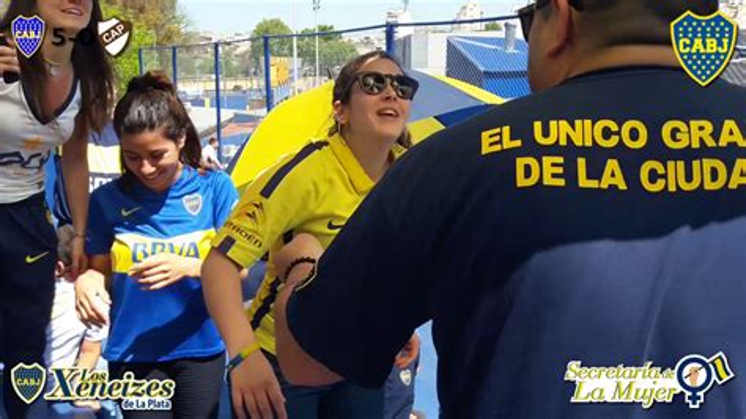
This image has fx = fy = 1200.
How far does the sunglasses @ [387, 81] extend at its longest?
Approximately 0.14m.
checking depth order, the yellow and blue football jersey @ [293, 211] or the blue jersey with yellow stripe @ [151, 237] nearer the camera?
The yellow and blue football jersey, I think.
What's the 3D distance the yellow and blue football jersey @ [293, 211] to the sunglasses @ [387, 81]?
I get 0.43m.
If I'm looking through this camera, how far away is the sunglasses @ [387, 81]?
Approximately 2.80m.
